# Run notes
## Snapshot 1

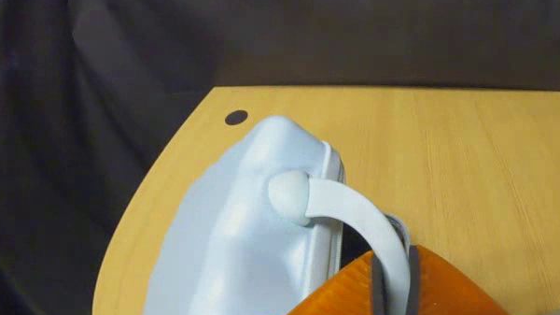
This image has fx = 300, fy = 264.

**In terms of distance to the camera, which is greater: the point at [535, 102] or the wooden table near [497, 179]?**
Comparing the point at [535, 102] with the wooden table near [497, 179], the object at greater depth is the point at [535, 102].

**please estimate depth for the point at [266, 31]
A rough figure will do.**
The photo places the point at [266, 31] at a depth of 60 cm.

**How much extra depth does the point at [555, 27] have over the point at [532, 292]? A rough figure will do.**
The range offset of the point at [555, 27] beyond the point at [532, 292] is 13 cm.

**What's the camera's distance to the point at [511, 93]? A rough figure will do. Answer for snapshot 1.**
Measured from the camera, the point at [511, 93] is 52 cm away.

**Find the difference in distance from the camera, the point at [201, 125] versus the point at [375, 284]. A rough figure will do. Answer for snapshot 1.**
Taking the point at [375, 284] as the reference, the point at [201, 125] is farther away by 60 cm.

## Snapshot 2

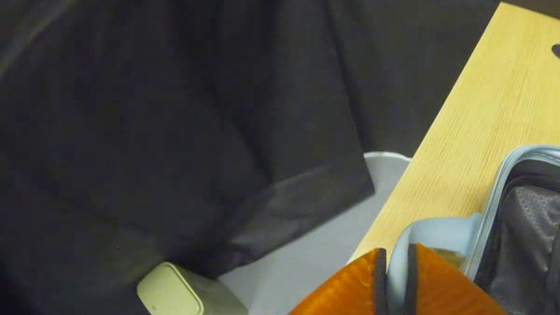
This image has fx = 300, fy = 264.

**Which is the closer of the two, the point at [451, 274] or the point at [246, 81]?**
The nearer to the camera, of the point at [451, 274] and the point at [246, 81], is the point at [451, 274].

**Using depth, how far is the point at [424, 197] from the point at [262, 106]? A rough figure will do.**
From the point at [424, 197] to the point at [262, 106] it is 46 cm.

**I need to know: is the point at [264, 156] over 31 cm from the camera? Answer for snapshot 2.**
Yes

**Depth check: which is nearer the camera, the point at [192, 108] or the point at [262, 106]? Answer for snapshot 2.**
In the comparison between the point at [192, 108] and the point at [262, 106], the closer to the camera is the point at [192, 108].

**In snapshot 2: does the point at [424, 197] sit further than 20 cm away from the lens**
Yes

